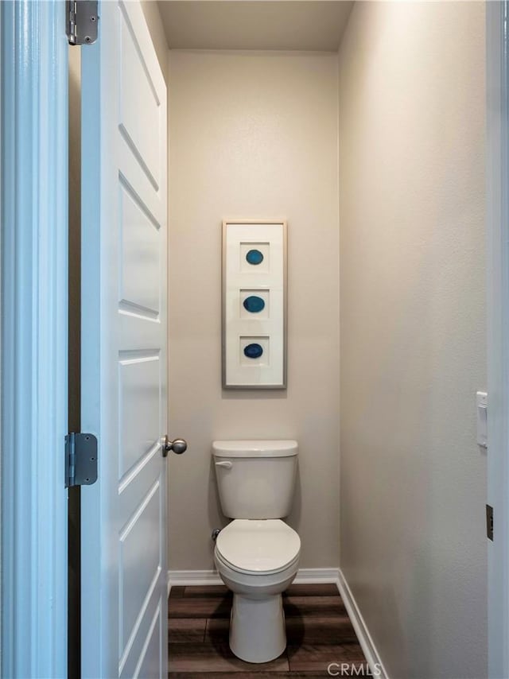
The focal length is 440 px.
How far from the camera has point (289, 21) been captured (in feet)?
6.70

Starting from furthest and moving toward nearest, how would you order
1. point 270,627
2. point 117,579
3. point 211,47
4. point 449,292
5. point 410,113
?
point 211,47 → point 270,627 → point 410,113 → point 449,292 → point 117,579

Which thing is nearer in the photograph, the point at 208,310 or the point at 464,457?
the point at 464,457

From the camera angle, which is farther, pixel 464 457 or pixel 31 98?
pixel 464 457

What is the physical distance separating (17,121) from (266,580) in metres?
1.60

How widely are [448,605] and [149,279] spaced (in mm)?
1124

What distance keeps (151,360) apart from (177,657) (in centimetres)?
131

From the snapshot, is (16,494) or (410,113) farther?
(410,113)

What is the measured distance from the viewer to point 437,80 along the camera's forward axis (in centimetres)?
113

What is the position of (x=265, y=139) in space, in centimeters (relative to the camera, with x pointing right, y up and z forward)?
(6, 104, 227)

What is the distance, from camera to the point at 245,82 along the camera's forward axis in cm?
226

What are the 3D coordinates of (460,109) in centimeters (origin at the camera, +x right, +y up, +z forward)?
(48, 53, 101)

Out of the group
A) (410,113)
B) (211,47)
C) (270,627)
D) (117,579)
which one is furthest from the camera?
(211,47)

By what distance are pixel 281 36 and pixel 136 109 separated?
1515 millimetres

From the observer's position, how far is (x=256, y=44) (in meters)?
2.20

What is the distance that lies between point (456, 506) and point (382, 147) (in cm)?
122

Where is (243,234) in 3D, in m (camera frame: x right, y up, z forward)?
(-0.06, 0.54, 2.25)

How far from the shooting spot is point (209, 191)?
2.26 m

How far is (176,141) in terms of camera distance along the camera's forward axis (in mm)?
2250

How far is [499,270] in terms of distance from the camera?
28.2 inches

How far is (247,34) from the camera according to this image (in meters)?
2.13

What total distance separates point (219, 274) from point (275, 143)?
2.44 feet

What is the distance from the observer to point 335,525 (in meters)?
2.28
